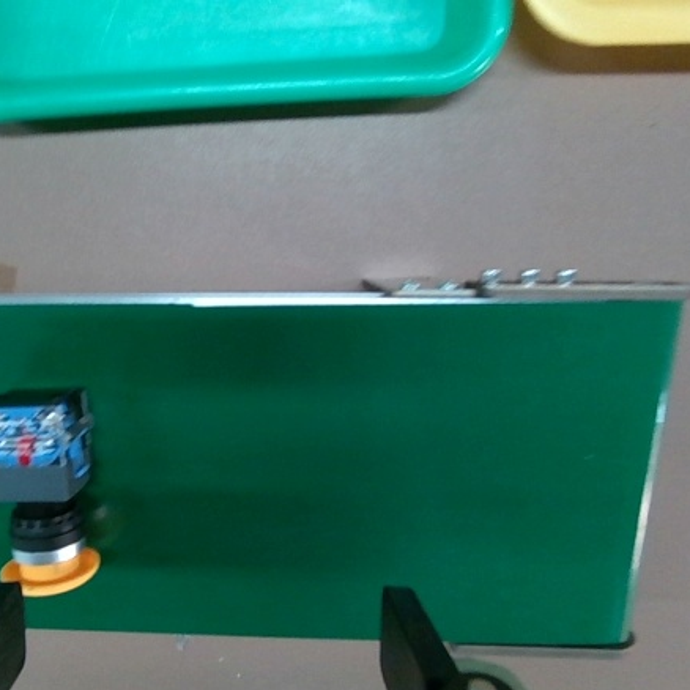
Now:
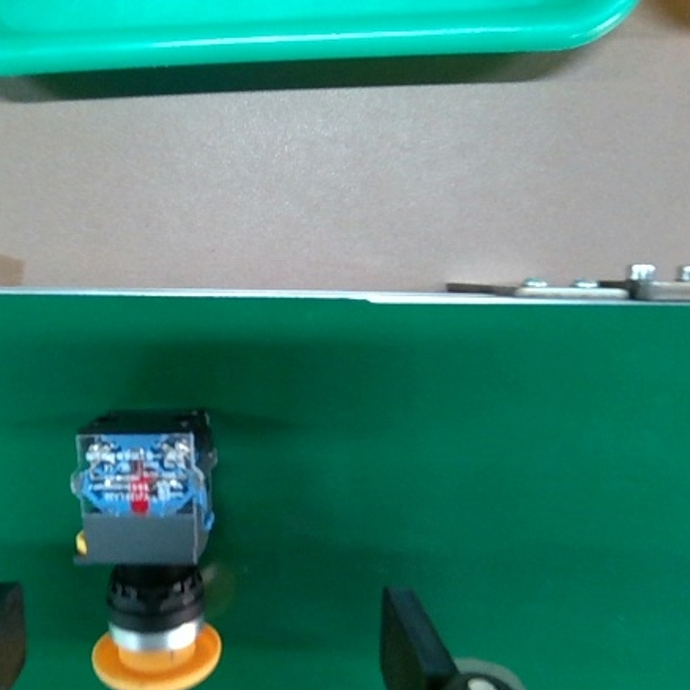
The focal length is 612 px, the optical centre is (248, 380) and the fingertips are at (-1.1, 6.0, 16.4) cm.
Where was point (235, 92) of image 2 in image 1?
[186, 125]
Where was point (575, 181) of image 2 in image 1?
[463, 195]
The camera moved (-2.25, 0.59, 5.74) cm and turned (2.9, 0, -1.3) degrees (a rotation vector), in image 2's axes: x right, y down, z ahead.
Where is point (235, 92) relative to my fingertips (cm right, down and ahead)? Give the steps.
Match in image 1: (186, 125)
Lens distortion: small
Without the rotation = (186, 125) rotated by (-2.9, 0, 1.3) degrees = (193, 159)
Disparity in y = 159 − 92 = 67 px
Pixels from centre = 159 − 380 = -221 px
Depth = (focal length × move down − pixels from centre × move ahead) ÷ disparity = (612 × 0.59 − (-221) × 5.74) ÷ 67 = (361.08 − (-1268.54)) ÷ 67 = 1629.62 ÷ 67 = 24.3 cm
Right of the camera ≈ -0.5 cm
Down from the camera ≈ -11.6 cm
From the fingertips = (right, down, depth) − fingertips = (-0.5, -11.6, 24.3) − (-1.1, 6.0, 16.4) = (0.6, -17.6, 7.9) cm
Is that point where the fingertips would close? no
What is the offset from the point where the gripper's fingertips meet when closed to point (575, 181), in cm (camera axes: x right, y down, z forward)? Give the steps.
Match in image 1: (463, 195)
Lens distortion: small
Without the rotation = (463, 195) rotated by (-2.9, 0, 1.3) degrees = (464, 233)
Disparity in x = 464 − 575 = -111 px
Pixels from centre = 464 − 248 = 216 px
Depth = (focal length × move right − pixels from centre × move ahead) ÷ disparity = (612 × (-2.25) − 216 × 5.74) ÷ (-111) = (-1377 − 1239.84) ÷ (-111) = -2616.84 ÷ (-111) = 23.6 cm
Right of the camera ≈ 12.8 cm
Down from the camera ≈ -7.8 cm
From the fingertips = (right, down, depth) − fingertips = (12.8, -7.8, 23.6) − (-1.1, 6.0, 16.4) = (13.9, -13.8, 7.2) cm
Is that point where the fingertips would close? no
